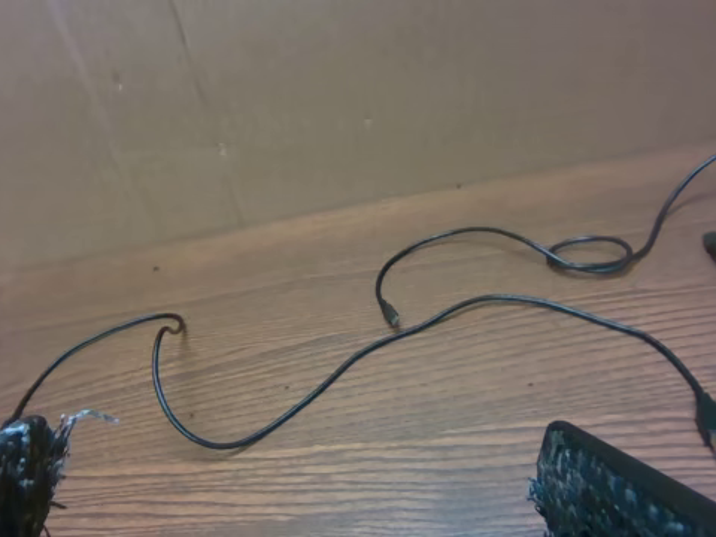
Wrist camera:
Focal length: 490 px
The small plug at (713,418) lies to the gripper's right.
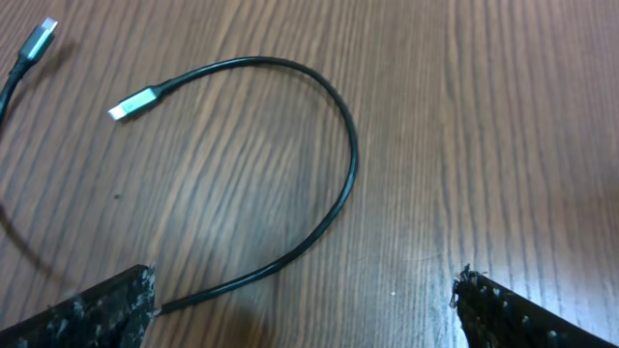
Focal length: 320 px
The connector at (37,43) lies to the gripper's left.
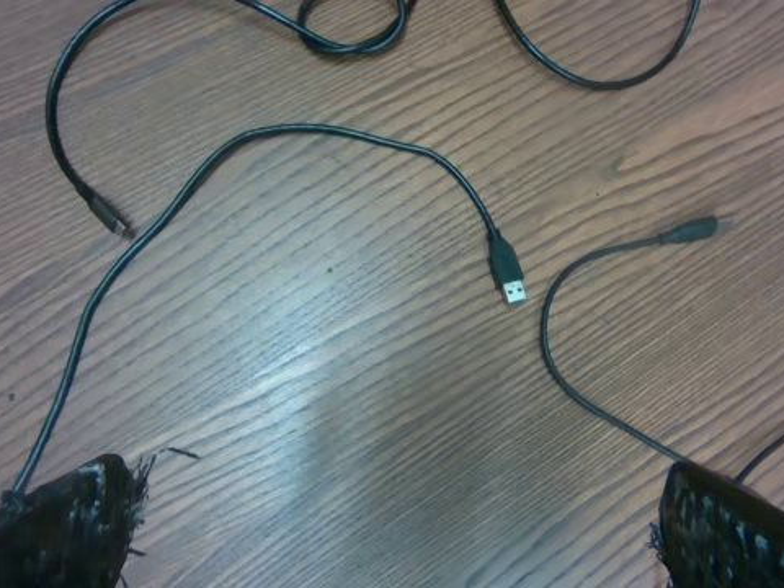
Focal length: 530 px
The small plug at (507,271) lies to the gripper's right.
